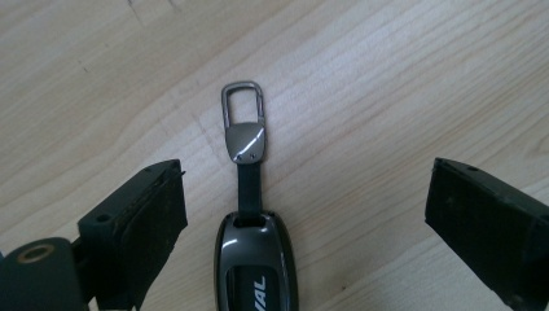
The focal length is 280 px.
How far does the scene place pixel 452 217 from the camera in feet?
0.276

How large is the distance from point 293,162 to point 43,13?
0.549 feet

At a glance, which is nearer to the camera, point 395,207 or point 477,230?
point 477,230

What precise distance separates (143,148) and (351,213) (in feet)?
0.390

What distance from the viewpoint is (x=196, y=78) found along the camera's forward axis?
152 mm

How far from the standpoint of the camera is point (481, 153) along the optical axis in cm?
13.8

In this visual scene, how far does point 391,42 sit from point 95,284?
154 mm

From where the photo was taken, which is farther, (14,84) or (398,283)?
(14,84)

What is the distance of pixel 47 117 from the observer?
0.162 metres

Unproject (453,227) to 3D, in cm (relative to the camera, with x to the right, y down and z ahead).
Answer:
(5.4, 2.2, 8.4)

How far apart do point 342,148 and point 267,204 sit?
0.049 m

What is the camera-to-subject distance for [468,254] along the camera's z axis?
3.11 inches

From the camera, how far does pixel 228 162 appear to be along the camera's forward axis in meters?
0.152

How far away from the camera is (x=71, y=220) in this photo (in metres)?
0.162

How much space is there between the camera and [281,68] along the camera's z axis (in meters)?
0.147

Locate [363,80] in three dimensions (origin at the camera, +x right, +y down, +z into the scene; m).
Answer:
(0.046, -0.038, 0.143)

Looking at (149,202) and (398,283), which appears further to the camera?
(398,283)
